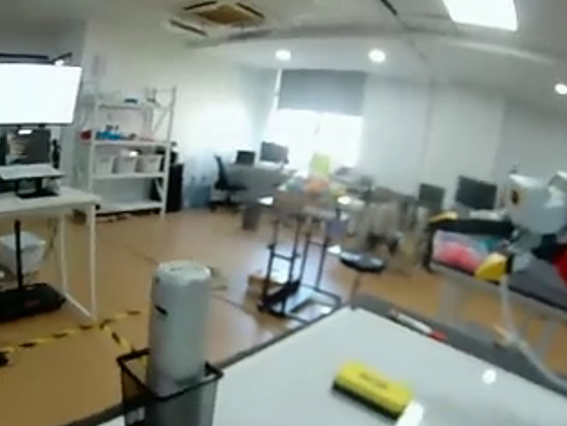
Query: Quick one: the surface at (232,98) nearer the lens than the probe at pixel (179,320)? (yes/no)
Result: No.
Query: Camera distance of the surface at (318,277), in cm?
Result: 312 centimeters.
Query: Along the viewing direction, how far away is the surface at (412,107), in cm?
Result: 513 centimeters.
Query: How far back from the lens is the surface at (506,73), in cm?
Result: 370 centimeters.
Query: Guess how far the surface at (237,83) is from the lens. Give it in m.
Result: 6.08 meters.
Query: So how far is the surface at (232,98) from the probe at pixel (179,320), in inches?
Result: 242 inches.
